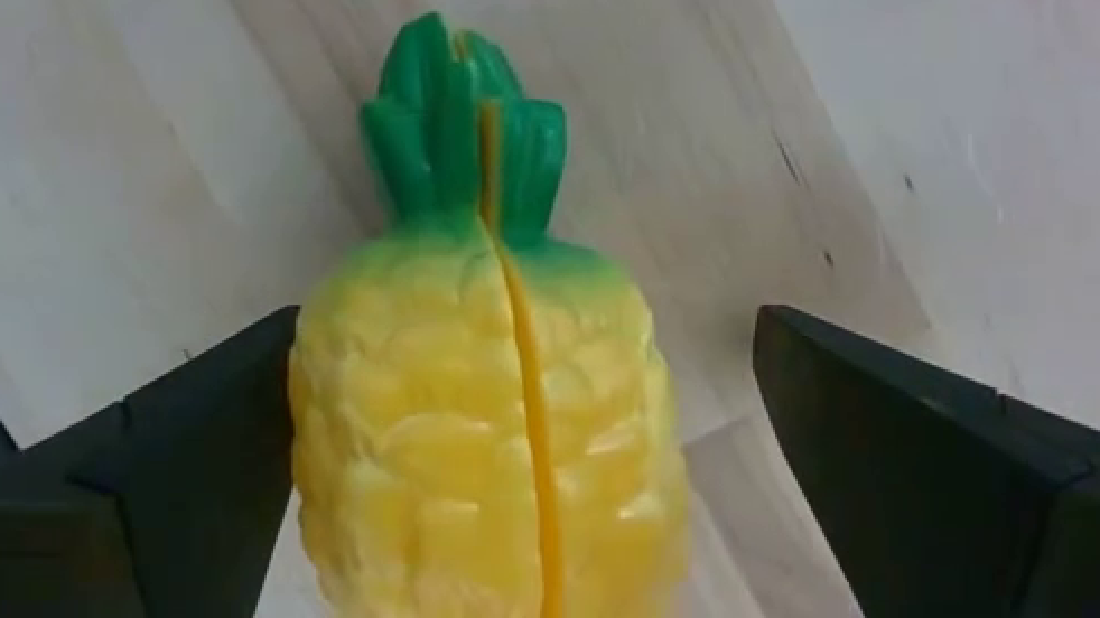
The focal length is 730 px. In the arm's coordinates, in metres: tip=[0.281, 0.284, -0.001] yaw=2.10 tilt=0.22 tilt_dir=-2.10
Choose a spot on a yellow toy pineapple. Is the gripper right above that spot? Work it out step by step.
Yellow toy pineapple: pixel (487, 473)
Where the gripper would land: (558, 335)
Error right in the picture ≈ -0.007 m
Error up in the picture ≈ -0.003 m
Picture right, in the arm's axes = (cos(yaw), sin(yaw)) = (cos(2.10), sin(2.10)) = (-0.505, 0.863)
Picture up, in the arm's axes = (-sin(yaw), cos(yaw)) = (-0.863, -0.505)
Move = error right * picture right + error up * picture up = -0.007 * (-0.505, 0.863) + (-0.003) * (-0.863, -0.505) = (0.006, -0.005) m
Goal = tip + move = (0.281, 0.284) + (0.006, -0.005) = (0.287, 0.279) m
Length of the move = sqrt(0.006^2 + (-0.005)^2) = 0.008 m
Lined up (within 0.02 m)? 0.008 < 0.02, so yes
